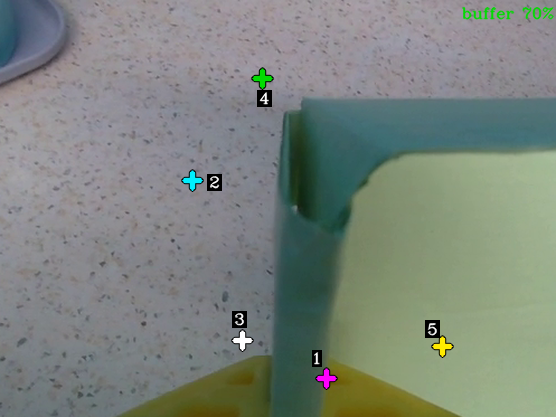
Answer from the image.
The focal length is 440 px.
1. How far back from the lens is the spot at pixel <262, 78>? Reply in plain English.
The spot at pixel <262, 78> has a depth from the camera of 0.296 metres.
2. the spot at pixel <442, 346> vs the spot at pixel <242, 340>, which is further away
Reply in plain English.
Between the spot at pixel <442, 346> and the spot at pixel <242, 340>, the greater distance from the camera belongs to the spot at pixel <242, 340>.
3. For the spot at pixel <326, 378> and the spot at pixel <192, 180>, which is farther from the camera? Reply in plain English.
Given the spot at pixel <326, 378> and the spot at pixel <192, 180>, the farther one from the lens is the spot at pixel <192, 180>.
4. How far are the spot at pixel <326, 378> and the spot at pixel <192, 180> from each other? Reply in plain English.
In the real scene, the spot at pixel <326, 378> and the spot at pixel <192, 180> are separated by 0.190 metres, point to point.
